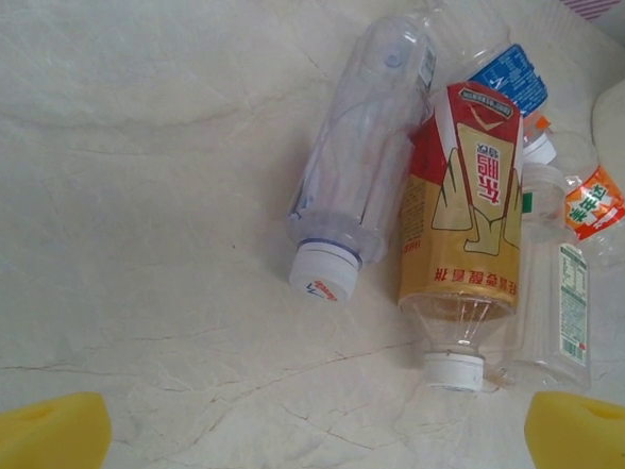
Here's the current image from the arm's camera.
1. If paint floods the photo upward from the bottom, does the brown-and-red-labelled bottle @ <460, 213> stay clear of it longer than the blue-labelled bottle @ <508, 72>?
no
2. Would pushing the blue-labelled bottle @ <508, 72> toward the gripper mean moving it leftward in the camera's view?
yes
